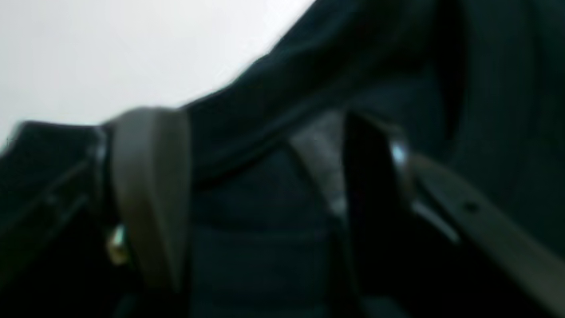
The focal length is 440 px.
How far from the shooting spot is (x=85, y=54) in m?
0.20

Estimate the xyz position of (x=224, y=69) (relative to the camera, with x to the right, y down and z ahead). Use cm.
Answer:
(-2.6, -3.9, 19.3)

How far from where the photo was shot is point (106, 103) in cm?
19.2

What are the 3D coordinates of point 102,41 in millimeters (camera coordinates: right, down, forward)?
(-84, -55, 202)

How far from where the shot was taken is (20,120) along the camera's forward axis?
0.19 metres

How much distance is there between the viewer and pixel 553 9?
0.14m

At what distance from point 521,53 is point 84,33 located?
181mm

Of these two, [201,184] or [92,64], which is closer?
[201,184]

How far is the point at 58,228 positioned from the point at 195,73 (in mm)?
130

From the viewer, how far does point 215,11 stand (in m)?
0.20

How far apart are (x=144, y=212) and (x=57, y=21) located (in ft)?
0.54

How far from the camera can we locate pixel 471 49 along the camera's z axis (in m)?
0.15

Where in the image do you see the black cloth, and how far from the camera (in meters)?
(551, 84), 0.139 meters

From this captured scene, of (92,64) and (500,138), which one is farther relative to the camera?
(92,64)

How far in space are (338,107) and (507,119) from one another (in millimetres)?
54

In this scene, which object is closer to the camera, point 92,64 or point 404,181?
point 404,181

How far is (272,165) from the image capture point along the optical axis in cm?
14.5

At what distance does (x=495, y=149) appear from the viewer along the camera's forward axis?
0.452 feet
